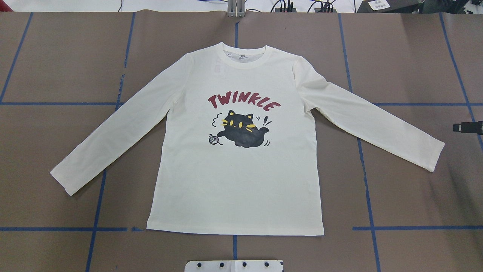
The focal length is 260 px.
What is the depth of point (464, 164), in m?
0.829
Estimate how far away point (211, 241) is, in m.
0.744
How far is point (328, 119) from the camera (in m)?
0.874
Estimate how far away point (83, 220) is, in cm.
76.1
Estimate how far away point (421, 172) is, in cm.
82.4
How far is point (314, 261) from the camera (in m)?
0.731
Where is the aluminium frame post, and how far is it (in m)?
(236, 8), 0.989 m
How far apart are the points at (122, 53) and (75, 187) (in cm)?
49.7
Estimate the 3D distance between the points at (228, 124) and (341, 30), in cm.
58.5
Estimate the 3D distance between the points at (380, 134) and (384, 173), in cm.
12.8
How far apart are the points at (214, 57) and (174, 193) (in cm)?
49.8
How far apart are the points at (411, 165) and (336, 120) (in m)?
0.264
